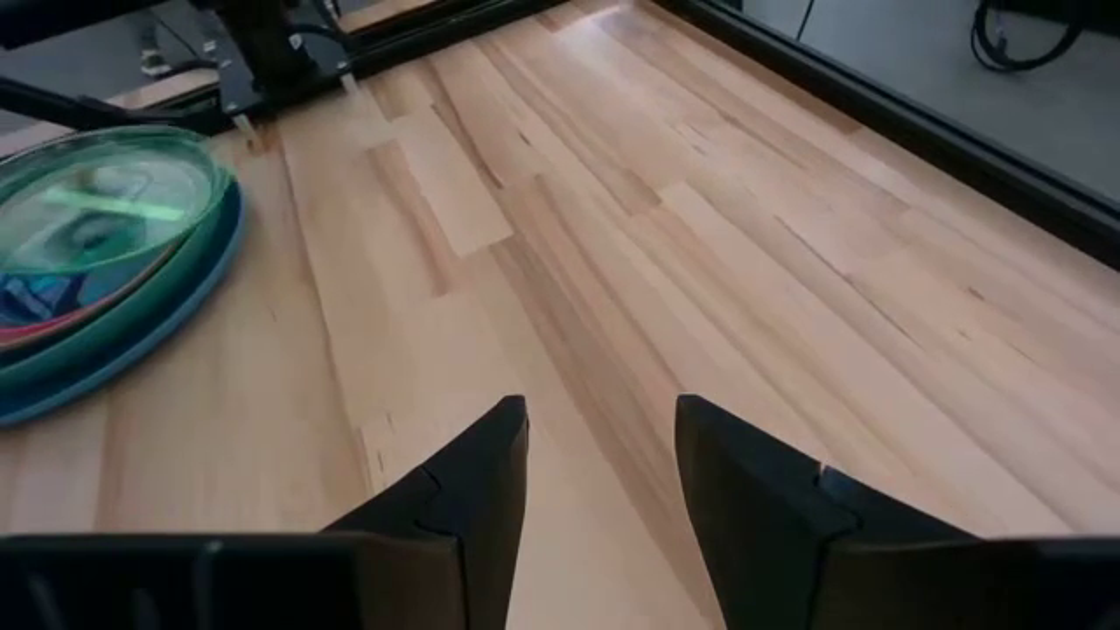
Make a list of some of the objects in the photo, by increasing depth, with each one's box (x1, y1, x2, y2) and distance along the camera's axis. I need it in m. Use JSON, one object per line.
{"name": "blue plastic plate", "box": [0, 191, 245, 427], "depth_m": 0.330}
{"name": "green plastic plate", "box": [0, 212, 222, 394], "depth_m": 0.338}
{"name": "green plastic plate", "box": [0, 126, 229, 275], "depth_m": 0.444}

